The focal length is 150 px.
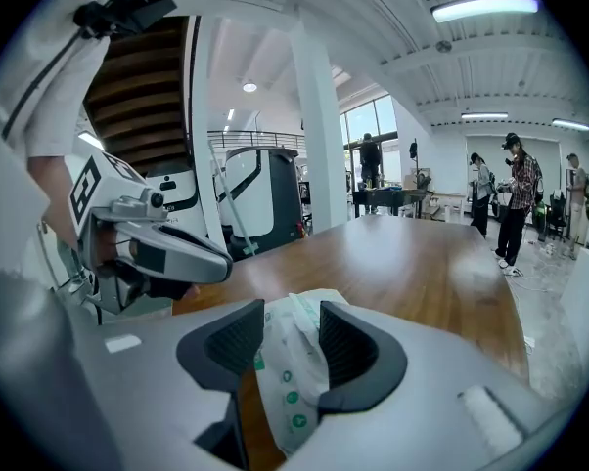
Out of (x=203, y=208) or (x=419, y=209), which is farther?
(x=419, y=209)

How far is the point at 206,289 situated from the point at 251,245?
842mm

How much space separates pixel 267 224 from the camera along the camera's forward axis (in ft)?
4.39

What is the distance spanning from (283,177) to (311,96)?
29.09 inches

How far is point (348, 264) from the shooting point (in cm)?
34.5

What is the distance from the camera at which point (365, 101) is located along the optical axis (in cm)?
457.0

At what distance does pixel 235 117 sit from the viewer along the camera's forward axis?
5368 mm

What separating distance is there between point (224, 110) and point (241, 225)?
7.28 metres

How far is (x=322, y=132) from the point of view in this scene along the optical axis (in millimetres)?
928

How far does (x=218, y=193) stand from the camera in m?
2.05

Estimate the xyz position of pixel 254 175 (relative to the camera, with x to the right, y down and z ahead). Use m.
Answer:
(-0.347, -0.528, 1.211)

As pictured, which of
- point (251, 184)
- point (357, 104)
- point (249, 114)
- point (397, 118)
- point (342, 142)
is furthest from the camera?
point (249, 114)

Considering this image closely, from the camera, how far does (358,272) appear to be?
0.31 meters

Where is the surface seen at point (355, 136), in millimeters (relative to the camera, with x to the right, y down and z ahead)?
(2867, -4575, 5768)

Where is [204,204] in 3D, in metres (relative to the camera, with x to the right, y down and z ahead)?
(-0.568, -0.193, 0.837)

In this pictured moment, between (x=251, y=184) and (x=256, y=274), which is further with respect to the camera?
(x=251, y=184)

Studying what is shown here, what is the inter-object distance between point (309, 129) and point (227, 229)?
4.938 feet

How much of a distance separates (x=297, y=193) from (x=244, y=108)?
7026 mm

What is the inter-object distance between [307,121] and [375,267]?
3.999ft

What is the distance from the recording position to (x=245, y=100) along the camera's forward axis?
4764mm

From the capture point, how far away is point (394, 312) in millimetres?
186

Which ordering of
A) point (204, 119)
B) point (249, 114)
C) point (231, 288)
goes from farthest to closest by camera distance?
point (249, 114)
point (204, 119)
point (231, 288)

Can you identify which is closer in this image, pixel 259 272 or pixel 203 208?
pixel 259 272
